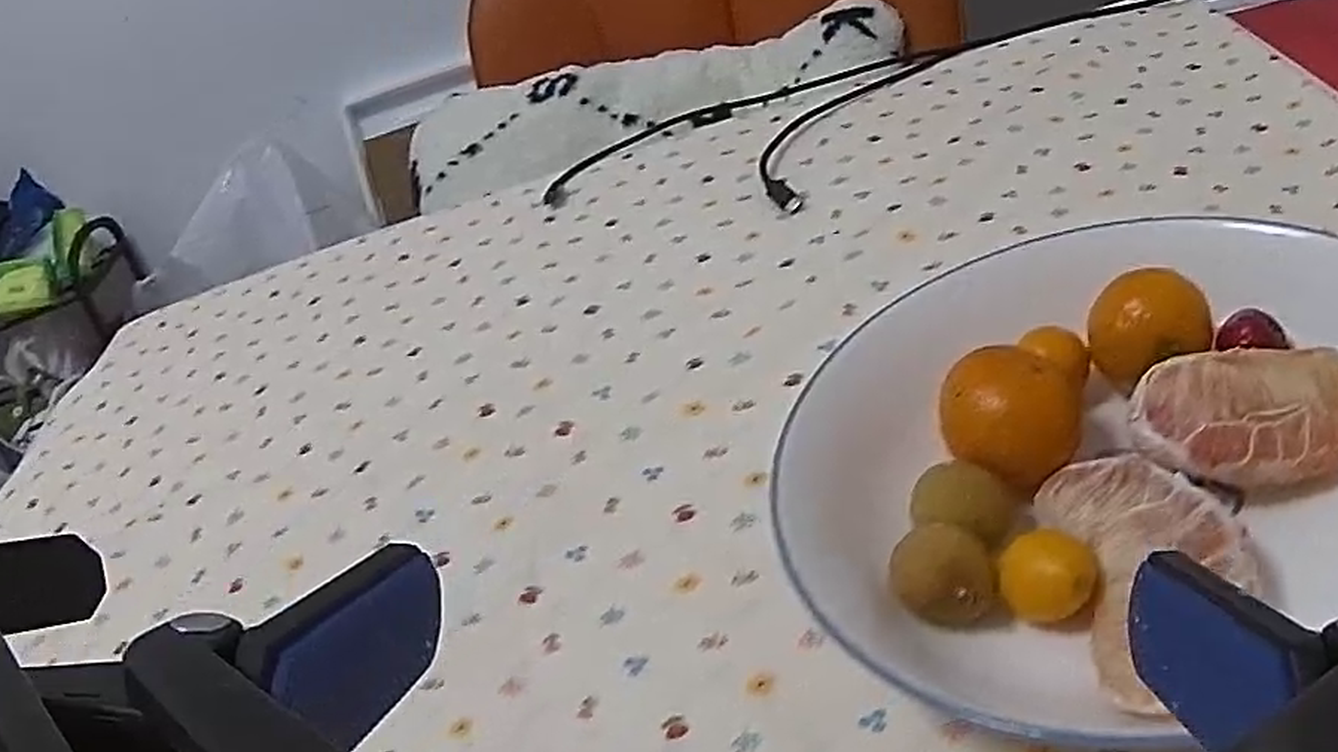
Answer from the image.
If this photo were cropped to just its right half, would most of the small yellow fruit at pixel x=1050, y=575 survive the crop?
yes
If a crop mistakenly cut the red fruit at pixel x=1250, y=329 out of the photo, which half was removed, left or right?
right
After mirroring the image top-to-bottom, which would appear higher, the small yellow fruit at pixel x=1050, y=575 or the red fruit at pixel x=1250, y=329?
the small yellow fruit
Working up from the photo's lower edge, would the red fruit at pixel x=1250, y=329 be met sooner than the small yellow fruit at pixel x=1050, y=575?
no
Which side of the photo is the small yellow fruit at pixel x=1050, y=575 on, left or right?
right
